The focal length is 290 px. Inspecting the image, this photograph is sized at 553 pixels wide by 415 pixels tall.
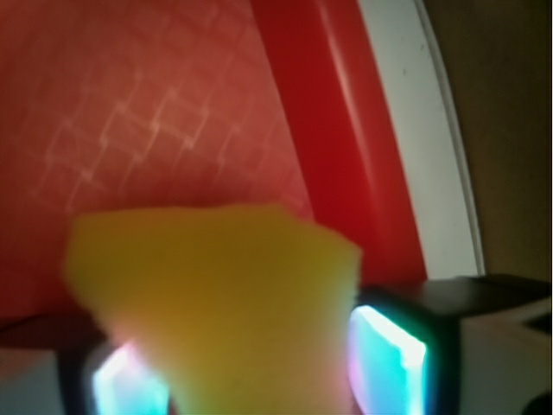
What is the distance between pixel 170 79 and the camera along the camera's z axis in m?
0.066

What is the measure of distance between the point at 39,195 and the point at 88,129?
0.019 meters

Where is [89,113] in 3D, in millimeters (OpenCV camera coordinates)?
(-39, -22, 62)

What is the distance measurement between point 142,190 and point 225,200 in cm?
2.0

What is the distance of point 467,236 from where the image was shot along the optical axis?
9.3cm

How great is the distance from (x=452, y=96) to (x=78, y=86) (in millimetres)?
103

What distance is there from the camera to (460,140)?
8.6cm

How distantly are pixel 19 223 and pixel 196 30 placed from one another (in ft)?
0.198

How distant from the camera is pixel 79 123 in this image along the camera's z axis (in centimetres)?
6.2

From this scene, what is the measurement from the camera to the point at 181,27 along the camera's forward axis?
0.065 m

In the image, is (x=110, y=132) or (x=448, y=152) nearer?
(x=110, y=132)

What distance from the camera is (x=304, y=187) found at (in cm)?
7.7

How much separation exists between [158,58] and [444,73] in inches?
3.22

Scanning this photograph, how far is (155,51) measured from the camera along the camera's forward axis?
6.5 cm

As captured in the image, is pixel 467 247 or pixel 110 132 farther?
pixel 467 247

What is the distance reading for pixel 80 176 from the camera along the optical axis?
2.48 inches

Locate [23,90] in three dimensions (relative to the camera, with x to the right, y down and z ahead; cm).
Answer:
(-5.3, -2.7, 5.8)

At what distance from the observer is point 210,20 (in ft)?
0.220

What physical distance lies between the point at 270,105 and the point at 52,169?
0.054 m

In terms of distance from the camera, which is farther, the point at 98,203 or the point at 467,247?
the point at 467,247

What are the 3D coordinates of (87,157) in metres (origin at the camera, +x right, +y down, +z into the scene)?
(-0.040, -0.012, 0.063)
